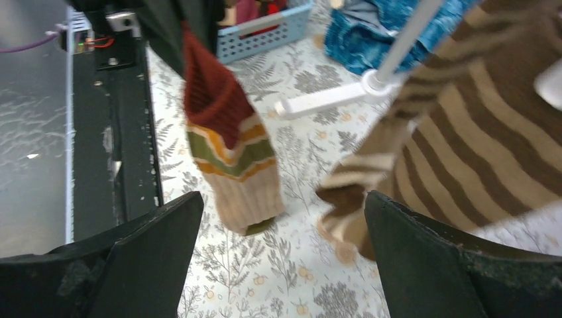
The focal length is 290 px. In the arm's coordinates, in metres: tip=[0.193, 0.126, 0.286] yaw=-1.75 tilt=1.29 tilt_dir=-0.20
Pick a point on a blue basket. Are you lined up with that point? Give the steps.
Blue basket: at (240, 44)
Spot straight below the gripper: (273, 256)
Gap right in the image: about -0.063 m
Gap up in the image: about 0.351 m
Image right, in the arm's axes = (cos(yaw), sin(yaw)) = (cos(-1.75), sin(-1.75)) = (-0.178, -0.984)
Image up, in the arm's axes = (-sin(yaw), cos(yaw)) = (0.984, -0.178)
Move = gap right * image right + gap up * image up = -0.063 * (-0.178, -0.984) + 0.351 * (0.984, -0.178) = (0.357, 0.000) m
Goal = tip + move = (0.193, 0.126) + (0.357, 0.000) = (0.550, 0.126) m
Distance to move = sqrt(0.357^2 + 0.000^2) = 0.357 m
Lined up (within 0.02 m)? 0.357 >= 0.02, so no
